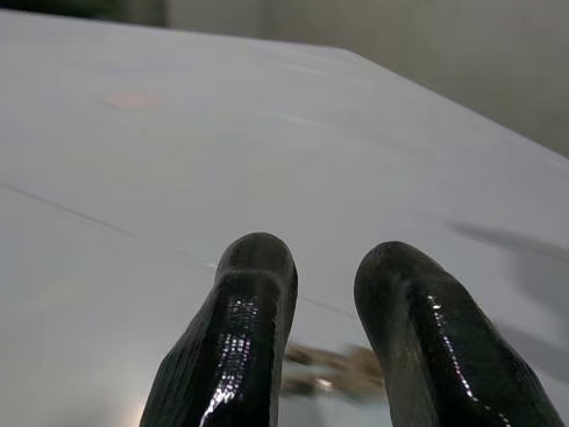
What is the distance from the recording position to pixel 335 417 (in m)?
0.12

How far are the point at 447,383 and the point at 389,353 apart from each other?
0.69 inches

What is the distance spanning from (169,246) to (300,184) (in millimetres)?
92

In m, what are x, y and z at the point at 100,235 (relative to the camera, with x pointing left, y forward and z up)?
(0.072, 0.187, -0.009)

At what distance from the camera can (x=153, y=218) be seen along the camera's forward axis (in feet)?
0.67

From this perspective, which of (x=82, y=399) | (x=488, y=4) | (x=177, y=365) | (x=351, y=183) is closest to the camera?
(x=177, y=365)

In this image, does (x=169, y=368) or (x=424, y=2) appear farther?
(x=424, y=2)

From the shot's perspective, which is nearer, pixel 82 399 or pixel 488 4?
pixel 82 399

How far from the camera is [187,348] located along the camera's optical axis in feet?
0.21

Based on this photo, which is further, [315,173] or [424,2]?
[424,2]

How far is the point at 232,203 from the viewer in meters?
0.23

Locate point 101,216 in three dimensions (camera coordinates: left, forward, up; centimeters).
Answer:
(7.5, 19.8, -0.1)

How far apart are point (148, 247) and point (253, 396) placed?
134 mm

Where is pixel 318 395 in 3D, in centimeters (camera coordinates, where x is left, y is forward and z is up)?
(-0.9, 13.0, -5.0)

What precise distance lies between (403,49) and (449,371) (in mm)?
920

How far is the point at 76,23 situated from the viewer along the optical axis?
618mm

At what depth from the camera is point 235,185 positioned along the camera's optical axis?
0.24 meters

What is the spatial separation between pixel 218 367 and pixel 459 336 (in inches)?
1.31

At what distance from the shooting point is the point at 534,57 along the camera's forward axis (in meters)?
0.79

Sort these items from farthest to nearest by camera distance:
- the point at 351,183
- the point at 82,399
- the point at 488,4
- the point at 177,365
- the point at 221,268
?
the point at 488,4
the point at 351,183
the point at 82,399
the point at 221,268
the point at 177,365

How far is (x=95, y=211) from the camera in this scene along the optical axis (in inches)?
7.94

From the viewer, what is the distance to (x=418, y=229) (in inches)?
9.19
